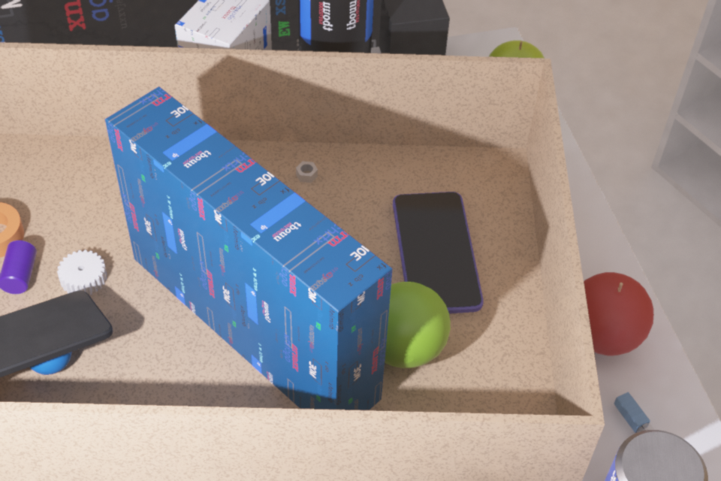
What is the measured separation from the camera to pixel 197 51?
1.049 m

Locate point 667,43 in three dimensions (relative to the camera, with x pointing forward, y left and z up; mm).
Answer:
(2597, -726, 467)

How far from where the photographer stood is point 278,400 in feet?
3.098

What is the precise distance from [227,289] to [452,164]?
323 millimetres

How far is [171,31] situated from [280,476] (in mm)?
838

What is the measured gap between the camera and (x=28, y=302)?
1001 millimetres

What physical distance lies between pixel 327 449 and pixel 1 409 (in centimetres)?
24.2

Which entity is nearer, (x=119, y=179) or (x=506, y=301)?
(x=119, y=179)

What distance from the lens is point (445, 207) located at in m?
1.078

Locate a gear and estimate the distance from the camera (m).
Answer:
(82,272), 1.005 m

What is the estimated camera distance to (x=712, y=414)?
0.951 metres

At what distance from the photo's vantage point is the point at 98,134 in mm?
1134

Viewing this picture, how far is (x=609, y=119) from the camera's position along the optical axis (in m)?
2.429

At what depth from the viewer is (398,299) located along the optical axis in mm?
923

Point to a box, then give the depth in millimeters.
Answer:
(251,257), 833 millimeters

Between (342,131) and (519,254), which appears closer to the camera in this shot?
(519,254)

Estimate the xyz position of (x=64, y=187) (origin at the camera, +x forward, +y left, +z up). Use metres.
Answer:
(1.090, 0.294, 0.053)

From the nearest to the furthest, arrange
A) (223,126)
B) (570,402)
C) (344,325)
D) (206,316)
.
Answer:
(344,325)
(570,402)
(206,316)
(223,126)

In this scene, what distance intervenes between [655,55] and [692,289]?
68.2 cm
